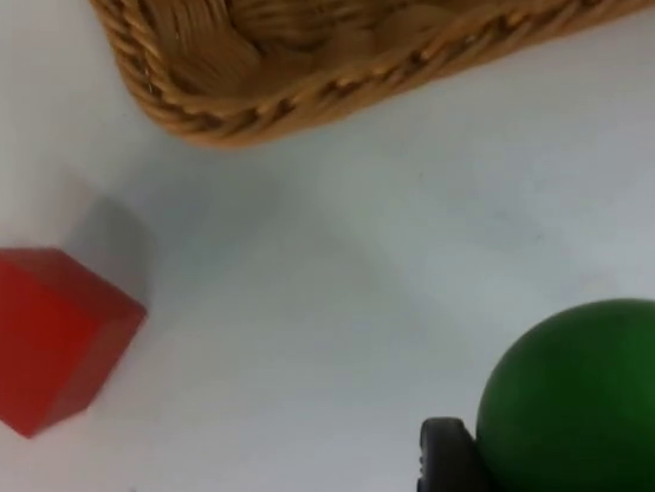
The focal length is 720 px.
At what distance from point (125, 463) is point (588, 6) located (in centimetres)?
23.9

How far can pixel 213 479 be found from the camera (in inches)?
11.49

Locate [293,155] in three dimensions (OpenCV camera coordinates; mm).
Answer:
(-13, -36, 288)

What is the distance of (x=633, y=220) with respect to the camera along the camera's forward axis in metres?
0.272

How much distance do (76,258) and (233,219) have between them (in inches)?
2.70

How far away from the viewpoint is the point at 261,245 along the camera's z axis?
0.290 meters

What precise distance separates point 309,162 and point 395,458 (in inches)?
7.87

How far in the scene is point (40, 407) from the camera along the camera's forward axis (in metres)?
0.252

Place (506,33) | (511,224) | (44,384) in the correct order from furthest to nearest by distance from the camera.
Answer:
(511,224) → (44,384) → (506,33)

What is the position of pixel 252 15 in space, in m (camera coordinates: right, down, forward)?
(-0.028, -0.086, 0.274)

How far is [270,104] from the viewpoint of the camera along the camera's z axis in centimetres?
22.7

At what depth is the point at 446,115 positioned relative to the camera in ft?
0.919

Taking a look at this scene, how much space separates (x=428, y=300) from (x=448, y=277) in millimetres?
12

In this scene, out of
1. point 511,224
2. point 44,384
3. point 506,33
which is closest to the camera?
point 506,33

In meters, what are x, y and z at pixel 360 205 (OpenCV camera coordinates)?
(0.013, -0.016, 0.285)

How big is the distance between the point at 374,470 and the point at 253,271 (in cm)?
9.2

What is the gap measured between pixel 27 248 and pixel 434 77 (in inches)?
6.52

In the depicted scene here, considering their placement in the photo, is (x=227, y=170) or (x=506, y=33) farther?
(x=227, y=170)

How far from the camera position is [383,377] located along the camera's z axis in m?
0.284

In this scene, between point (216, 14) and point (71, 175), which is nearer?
point (216, 14)

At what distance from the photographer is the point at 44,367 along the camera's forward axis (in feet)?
0.825

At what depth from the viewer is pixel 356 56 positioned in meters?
0.246

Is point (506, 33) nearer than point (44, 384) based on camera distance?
Yes
